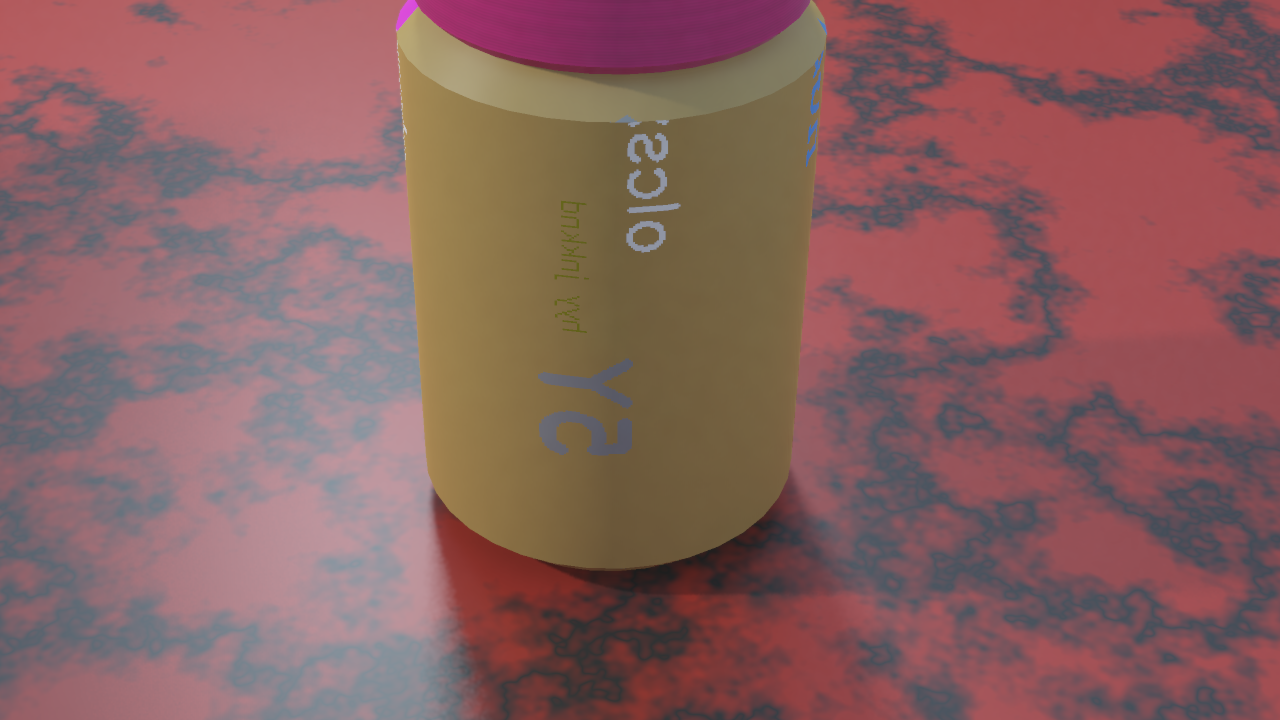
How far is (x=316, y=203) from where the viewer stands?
1.296ft

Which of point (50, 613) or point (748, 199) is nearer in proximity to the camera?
point (748, 199)

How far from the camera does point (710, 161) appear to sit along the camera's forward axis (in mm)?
248

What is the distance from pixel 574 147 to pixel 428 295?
46mm

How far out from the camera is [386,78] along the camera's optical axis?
1.466 ft

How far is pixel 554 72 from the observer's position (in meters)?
0.243

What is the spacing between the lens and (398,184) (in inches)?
15.85

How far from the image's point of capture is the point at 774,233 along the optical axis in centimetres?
26.5

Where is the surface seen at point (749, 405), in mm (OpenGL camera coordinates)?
(18, -7, -280)

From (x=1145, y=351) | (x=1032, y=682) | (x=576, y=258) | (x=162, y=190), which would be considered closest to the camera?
(x=576, y=258)

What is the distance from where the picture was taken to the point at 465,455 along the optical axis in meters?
0.287

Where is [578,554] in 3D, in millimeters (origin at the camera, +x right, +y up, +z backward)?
(-10, -32, -287)

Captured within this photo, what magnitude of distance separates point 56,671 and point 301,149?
0.563 ft

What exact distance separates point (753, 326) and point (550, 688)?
2.56 inches

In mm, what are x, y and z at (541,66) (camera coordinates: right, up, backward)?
(-14, 41, -242)

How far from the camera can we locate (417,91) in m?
0.256

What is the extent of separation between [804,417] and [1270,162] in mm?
157

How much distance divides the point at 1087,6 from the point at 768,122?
270mm

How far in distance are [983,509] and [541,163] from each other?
0.113 meters

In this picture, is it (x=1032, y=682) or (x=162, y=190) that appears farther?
(x=162, y=190)

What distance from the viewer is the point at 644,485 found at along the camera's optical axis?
10.98 inches

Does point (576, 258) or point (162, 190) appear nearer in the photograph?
point (576, 258)

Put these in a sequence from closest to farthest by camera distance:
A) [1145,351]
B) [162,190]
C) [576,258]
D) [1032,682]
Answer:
[576,258]
[1032,682]
[1145,351]
[162,190]
